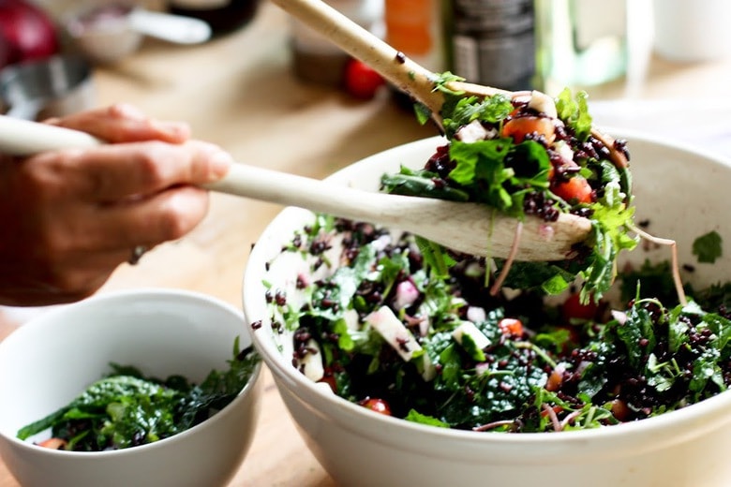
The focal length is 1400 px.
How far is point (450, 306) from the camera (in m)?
0.74
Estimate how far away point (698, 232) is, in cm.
72.6
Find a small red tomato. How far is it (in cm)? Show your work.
Position in the image: (529, 128)
Edges: (502, 128), (555, 128)
Size in the image = 555 - 502 = 53 px
Real size ≈ 2.3 cm
Distance from the camera = focal length · real size / size in the image = 1400 · 2.3 / 53 = 60.8 cm
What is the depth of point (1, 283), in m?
0.60
